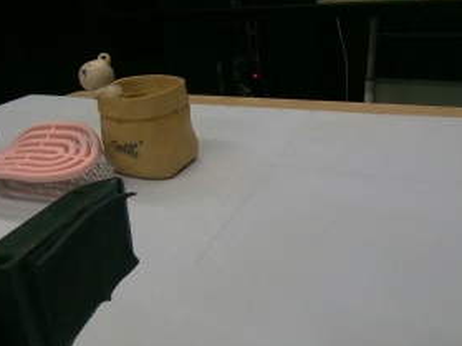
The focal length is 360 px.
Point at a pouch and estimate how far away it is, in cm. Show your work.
Pixel: (148, 134)
Edges: (101, 137), (189, 119)
Size in pixels = √((189 − 101)² + (137 − 119)²) = 90 px
Real size ≈ 7.8 cm
Distance = focal length × real size ÷ size in pixels = 360 × 7.8 ÷ 90 = 31.2 cm
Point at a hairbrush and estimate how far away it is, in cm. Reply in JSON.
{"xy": [40, 151], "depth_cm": 31.1}
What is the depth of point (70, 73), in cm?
143.1
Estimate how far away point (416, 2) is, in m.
1.000
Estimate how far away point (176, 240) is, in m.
0.246
